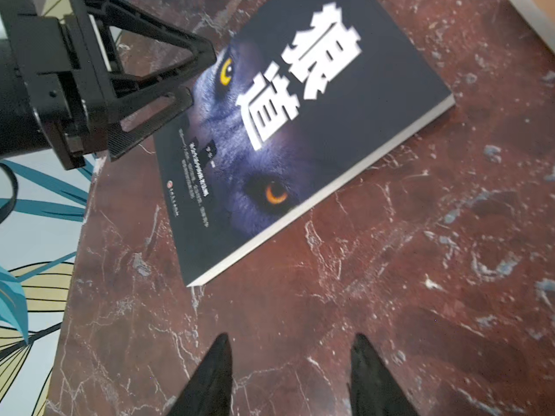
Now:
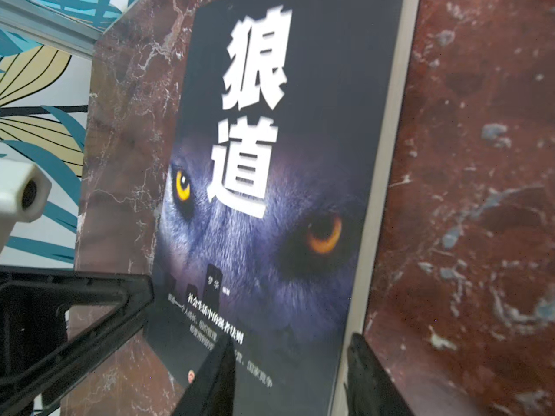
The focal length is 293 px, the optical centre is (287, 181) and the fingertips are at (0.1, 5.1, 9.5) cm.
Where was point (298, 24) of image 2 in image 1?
[361, 57]
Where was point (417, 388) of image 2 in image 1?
[409, 313]
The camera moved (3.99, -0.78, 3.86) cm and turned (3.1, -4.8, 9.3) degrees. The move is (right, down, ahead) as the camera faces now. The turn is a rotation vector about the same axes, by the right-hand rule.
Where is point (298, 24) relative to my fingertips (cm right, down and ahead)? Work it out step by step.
Match in image 1: (361, 57)
Lens distortion: small
Corrected for the turn = (361, 57) rotated by (-3.1, 4.8, -9.3) degrees = (366, 61)
Parallax in x = 366 - 298 = 68 px
Pixels from centre = 366 - 287 = 79 px
Depth = (focal length × move right - pixels from centre × move ahead) / parallax = (293 × 3.99 - 79 × 3.86) / 68 = (1169.07 - 304.94) / 68 = 864.13 / 68 = 12.7 cm
Right of the camera ≈ 0.5 cm
Down from the camera ≈ -6.3 cm
From the fingertips = (right, down, depth) - fingertips = (0.5, -6.3, 12.7) - (0.1, 5.1, 9.5) = (0.4, -11.4, 3.2) cm
If I closed now, would that point be between the fingertips? no
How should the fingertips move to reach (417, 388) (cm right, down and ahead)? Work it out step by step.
Match in image 1: (409, 313)
Lens distortion: small
Corrected for the turn = (409, 313) rotated by (-3.1, 4.8, -9.3) degrees = (465, 314)
Parallax in y = 314 - 388 = -74 px
Pixels from centre = 314 - 181 = 133 px
Depth = (focal length × move down - pixels from centre × move ahead) / parallax = (293 × (-0.78) - 133 × 3.86) / (-74) = (-228.54 - 513.38) / (-74) = -741.92 / (-74) = 10.0 cm
Right of the camera ≈ 4.4 cm
Down from the camera ≈ 6.6 cm
From the fingertips = (right, down, depth) - fingertips = (4.4, 6.6, 10.0) - (0.1, 5.1, 9.5) = (4.3, 1.5, 0.5) cm
If I closed now, would that point be between the fingertips? maybe
